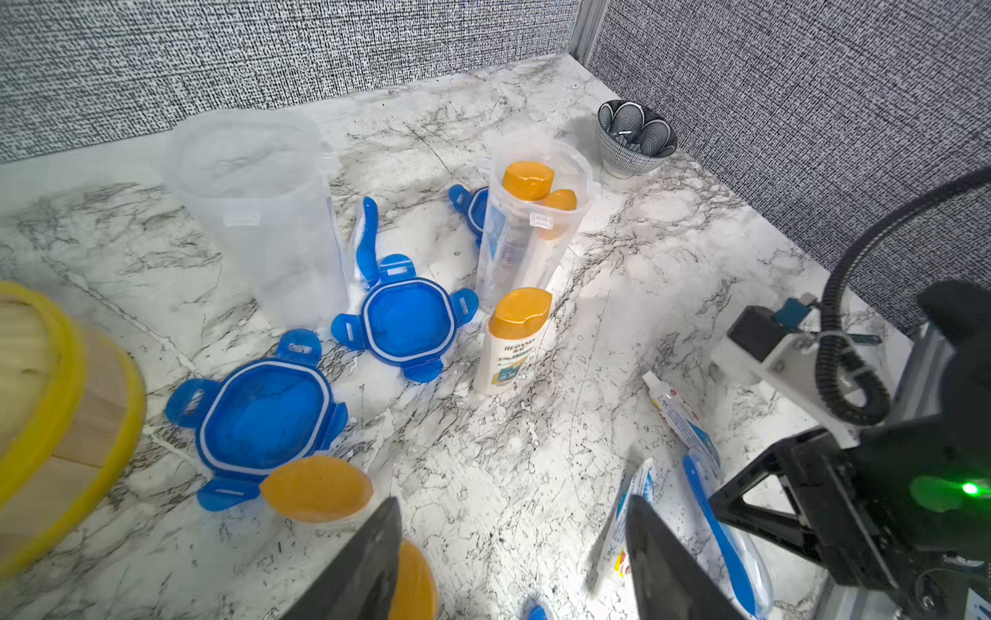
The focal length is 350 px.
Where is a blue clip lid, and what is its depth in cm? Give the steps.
Location: (408, 324)
Edges: (382, 360), (424, 278)
Apparent size = √((424 − 382)² + (360 − 278)²) = 92 px
Actual size ≈ 8.3 cm
Distance = focal length × actual size ÷ apparent size = 350 × 8.3 ÷ 92 = 31.6 cm
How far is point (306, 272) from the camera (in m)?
0.24
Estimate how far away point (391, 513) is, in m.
0.09
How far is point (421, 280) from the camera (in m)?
0.33
